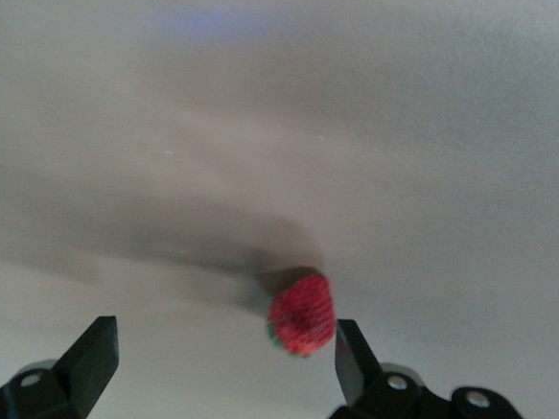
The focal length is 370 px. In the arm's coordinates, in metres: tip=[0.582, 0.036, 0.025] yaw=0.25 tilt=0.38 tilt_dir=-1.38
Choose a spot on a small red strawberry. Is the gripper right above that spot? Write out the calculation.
Small red strawberry: pixel (302, 314)
Where the gripper would land: (233, 282)
Gap right in the image ≈ 0.033 m
Gap up in the image ≈ -0.001 m
Image right, in the arm's axes = (cos(yaw), sin(yaw)) = (cos(0.25), sin(0.25)) = (0.969, 0.247)
Image up, in the arm's axes = (-sin(yaw), cos(yaw)) = (-0.247, 0.969)
Move = gap right × image right + gap up × image up = 0.033 × (0.969, 0.247) + (-0.001) × (-0.247, 0.969) = (0.032, 0.007) m
Goal = tip + move = (0.582, 0.036) + (0.032, 0.007) = (0.614, 0.043) m
Length of the move = √(0.032² + 0.007²) = 0.033 m
Lined up (within 0.02 m)? 0.033 ≥ 0.02, so no
